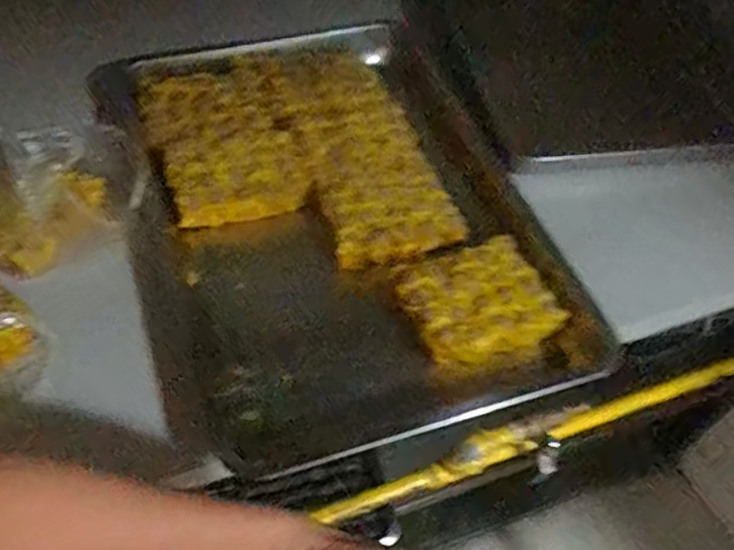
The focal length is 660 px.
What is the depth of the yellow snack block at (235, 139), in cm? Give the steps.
Edge pixels: (149, 144), (302, 144)
Actual size ≈ 18.1 cm
Apparent size = 302 - 149 = 153 px
Distance from the camera = focal length * actual size / apparent size = 660 * 18.1 / 153 = 78.1 cm
